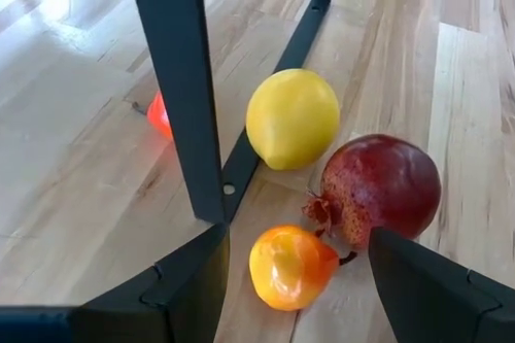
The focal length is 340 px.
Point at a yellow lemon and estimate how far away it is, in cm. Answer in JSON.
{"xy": [293, 114], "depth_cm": 14.6}
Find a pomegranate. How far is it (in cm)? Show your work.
Position in the image: (379, 191)
Opposite edges: (326, 167), (429, 222)
Size in the image = √((429 - 326)² + (222 - 167)²) = 117 px
Actual size ≈ 4.6 cm
Distance = focal length · actual size / size in the image = 340 · 4.6 / 117 = 13.4 cm
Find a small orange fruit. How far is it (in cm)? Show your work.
Position in the image: (293, 262)
Opposite edges: (255, 241), (321, 293)
Size in the image = √((321 - 255)² + (293 - 241)²) = 84 px
Actual size ≈ 3.2 cm
Distance = focal length · actual size / size in the image = 340 · 3.2 / 84 = 13.0 cm
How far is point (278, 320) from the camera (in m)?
0.131
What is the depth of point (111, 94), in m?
0.185
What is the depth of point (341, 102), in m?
0.201
